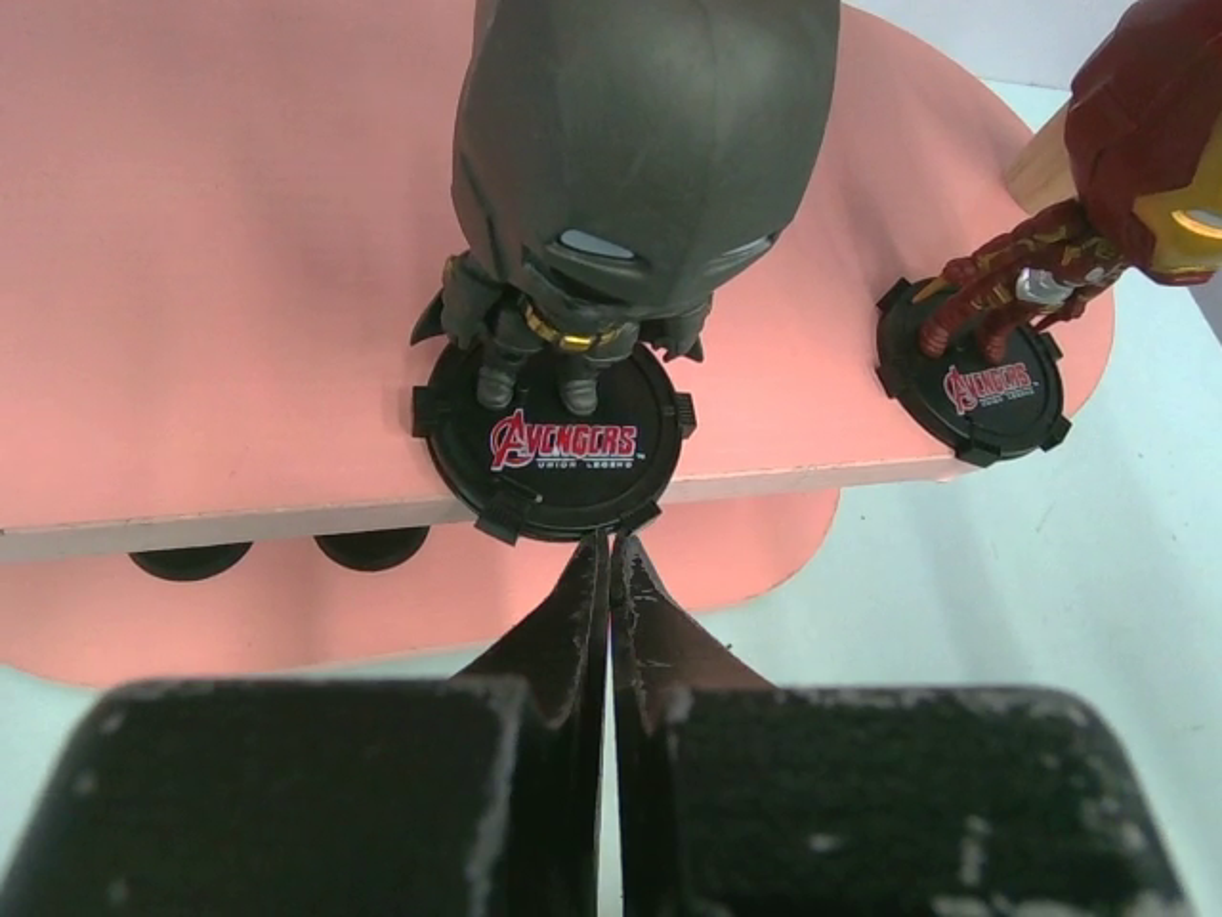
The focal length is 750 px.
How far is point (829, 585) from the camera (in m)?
0.387
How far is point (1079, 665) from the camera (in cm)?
41.0
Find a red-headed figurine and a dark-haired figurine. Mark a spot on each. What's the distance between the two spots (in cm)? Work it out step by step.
Red-headed figurine: at (1142, 119), depth ≈ 13.2 cm
Dark-haired figurine: at (638, 138), depth ≈ 8.1 cm
Difference in the image plane ≈ 9.5 cm
Depth difference = 13.2 − 8.1 = 5.1 cm
Straight-line distance = √(difference in the image plane² + depth difference²) = √(9.5² + 5.1²) = 10.8 cm
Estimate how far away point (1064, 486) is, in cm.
46.6
